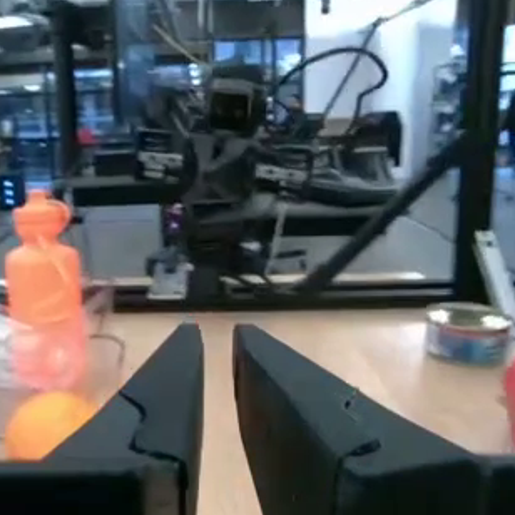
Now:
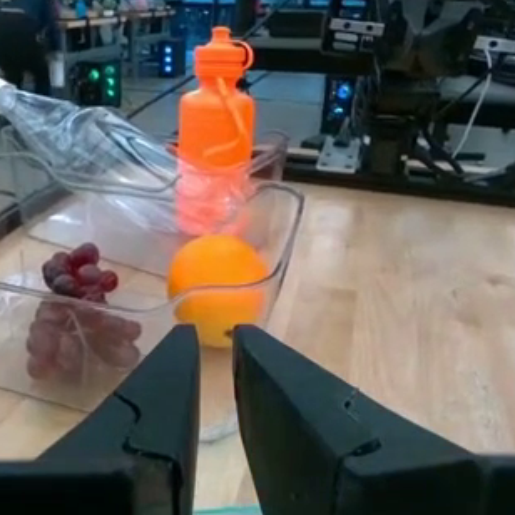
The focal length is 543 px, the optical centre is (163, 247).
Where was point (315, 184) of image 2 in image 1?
[152, 313]
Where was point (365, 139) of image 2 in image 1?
[188, 266]
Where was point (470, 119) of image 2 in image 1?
[275, 233]
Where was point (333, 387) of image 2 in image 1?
on the gripper
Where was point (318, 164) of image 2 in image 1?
[150, 294]
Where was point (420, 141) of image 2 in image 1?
[234, 261]
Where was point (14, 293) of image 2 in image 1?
out of view
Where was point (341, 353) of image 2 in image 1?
hidden
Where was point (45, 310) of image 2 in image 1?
out of view
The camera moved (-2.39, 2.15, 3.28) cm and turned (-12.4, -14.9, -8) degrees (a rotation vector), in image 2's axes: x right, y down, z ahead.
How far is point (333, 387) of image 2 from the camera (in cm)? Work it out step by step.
Same point in image 1: it moves with the camera, so can't triangulate
Depth by eye ≈ 7.6 cm
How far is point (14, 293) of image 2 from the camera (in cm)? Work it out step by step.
Same point in image 1: out of view, so can't triangulate
Depth by eye ≈ 29.3 cm
